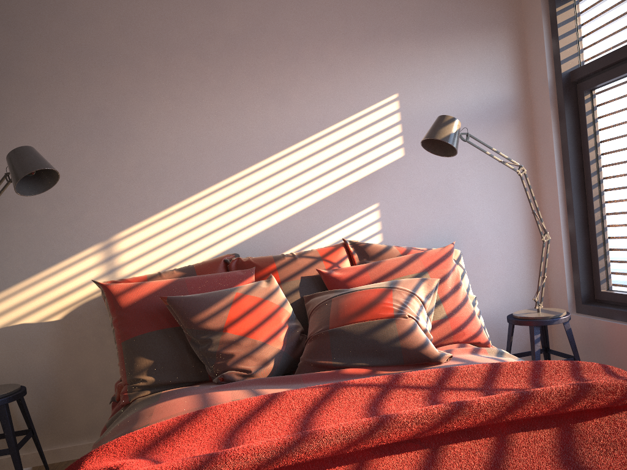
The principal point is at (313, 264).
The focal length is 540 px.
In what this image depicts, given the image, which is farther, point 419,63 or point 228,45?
point 419,63

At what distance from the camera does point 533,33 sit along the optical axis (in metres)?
3.33

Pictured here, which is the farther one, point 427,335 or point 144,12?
point 144,12

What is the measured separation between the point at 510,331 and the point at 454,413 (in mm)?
2041

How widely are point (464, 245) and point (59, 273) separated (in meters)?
2.38

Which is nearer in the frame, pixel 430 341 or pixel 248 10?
pixel 430 341

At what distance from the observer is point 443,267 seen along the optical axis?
8.85 ft

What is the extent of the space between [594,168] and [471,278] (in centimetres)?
95

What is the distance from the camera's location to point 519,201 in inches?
136

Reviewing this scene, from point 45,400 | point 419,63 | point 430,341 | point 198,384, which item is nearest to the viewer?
point 430,341

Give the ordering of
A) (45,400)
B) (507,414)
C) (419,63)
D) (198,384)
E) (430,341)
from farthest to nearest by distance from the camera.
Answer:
(419,63), (45,400), (198,384), (430,341), (507,414)

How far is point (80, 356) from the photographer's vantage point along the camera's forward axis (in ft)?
9.83

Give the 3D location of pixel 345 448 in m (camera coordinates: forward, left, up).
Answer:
(1.20, -0.07, -0.41)

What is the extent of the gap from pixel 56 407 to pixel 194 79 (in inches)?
77.9

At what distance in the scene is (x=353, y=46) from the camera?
3.22m

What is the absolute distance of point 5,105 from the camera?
288 cm

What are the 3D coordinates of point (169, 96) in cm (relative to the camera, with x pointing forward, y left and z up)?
(303, 81, 94)

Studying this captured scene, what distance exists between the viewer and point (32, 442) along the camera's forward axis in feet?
9.73

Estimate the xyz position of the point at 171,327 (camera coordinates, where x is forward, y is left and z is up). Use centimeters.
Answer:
(240, 63, -28)

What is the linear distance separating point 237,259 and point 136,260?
0.59 metres

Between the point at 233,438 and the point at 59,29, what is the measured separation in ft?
8.40

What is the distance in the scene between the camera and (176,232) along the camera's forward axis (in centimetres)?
307

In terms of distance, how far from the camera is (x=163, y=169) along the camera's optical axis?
3039 millimetres
